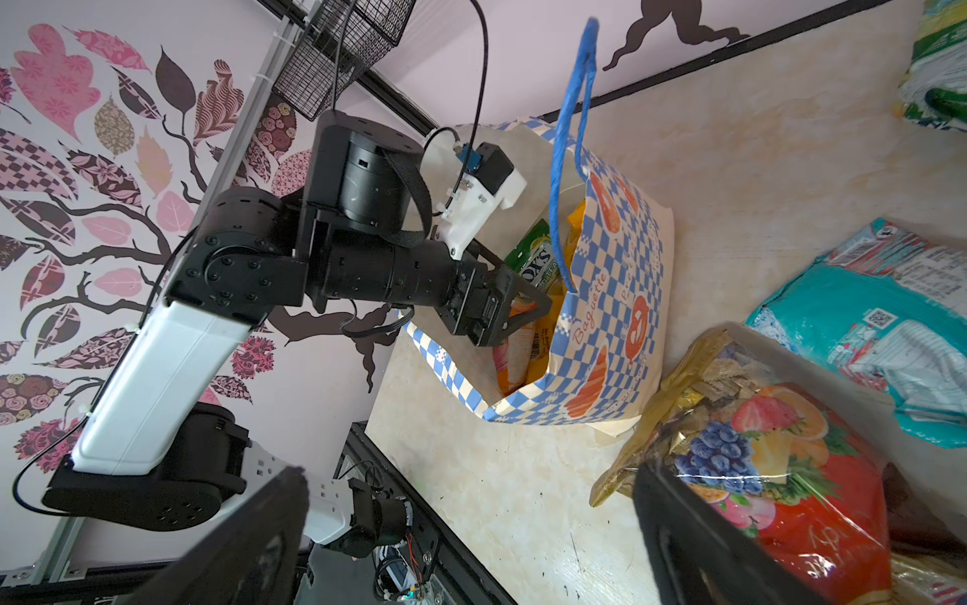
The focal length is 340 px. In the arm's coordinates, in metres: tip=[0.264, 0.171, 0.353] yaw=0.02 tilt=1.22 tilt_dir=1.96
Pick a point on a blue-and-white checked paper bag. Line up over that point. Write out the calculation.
Blue-and-white checked paper bag: pixel (609, 335)
Spot straight below the gripper: (748, 524)
Offset right in the picture ≈ -0.013 m
Offset up in the picture ≈ 0.109 m
Picture right, in the arm's axes = (cos(yaw), sin(yaw)) = (cos(0.02), sin(0.02)) = (1.000, 0.020)
Picture up, in the arm's axes = (-sin(yaw), cos(yaw)) = (-0.020, 1.000)
Move = offset right * picture right + offset up * picture up = -0.013 * (1.000, 0.020) + 0.109 * (-0.020, 1.000) = (-0.015, 0.109) m
Goal = tip + move = (0.264, 0.171) + (-0.015, 0.109) = (0.249, 0.280) m
Distance to move = sqrt((-0.015)^2 + 0.109^2) = 0.110 m
Lined up to begin with (within 0.02 m)? 0.110 >= 0.02, so no
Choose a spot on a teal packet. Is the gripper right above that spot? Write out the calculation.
Teal packet: pixel (871, 311)
Spot straight below the gripper: (748, 524)
Offset right in the picture ≈ 0.135 m
Offset up in the picture ≈ 0.122 m
Picture right, in the arm's axes = (cos(yaw), sin(yaw)) = (cos(0.02), sin(0.02)) = (1.000, 0.020)
Picture up, in the arm's axes = (-sin(yaw), cos(yaw)) = (-0.020, 1.000)
Move = offset right * picture right + offset up * picture up = 0.135 * (1.000, 0.020) + 0.122 * (-0.020, 1.000) = (0.133, 0.125) m
Goal = tip + move = (0.264, 0.171) + (0.133, 0.125) = (0.397, 0.296) m
Distance to move = sqrt(0.133^2 + 0.125^2) = 0.183 m
Lined up (within 0.02 m)? 0.183 >= 0.02, so no
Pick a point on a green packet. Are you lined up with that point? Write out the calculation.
Green packet: pixel (532, 261)
Spot straight below the gripper: (748, 524)
Offset right in the picture ≈ -0.146 m
Offset up in the picture ≈ 0.319 m
Picture right, in the arm's axes = (cos(yaw), sin(yaw)) = (cos(0.02), sin(0.02)) = (1.000, 0.020)
Picture up, in the arm's axes = (-sin(yaw), cos(yaw)) = (-0.020, 1.000)
Move = offset right * picture right + offset up * picture up = -0.146 * (1.000, 0.020) + 0.319 * (-0.020, 1.000) = (-0.152, 0.316) m
Goal = tip + move = (0.264, 0.171) + (-0.152, 0.316) = (0.112, 0.487) m
Distance to move = sqrt((-0.152)^2 + 0.316^2) = 0.351 m
Lined up (within 0.02 m)? 0.351 >= 0.02, so no
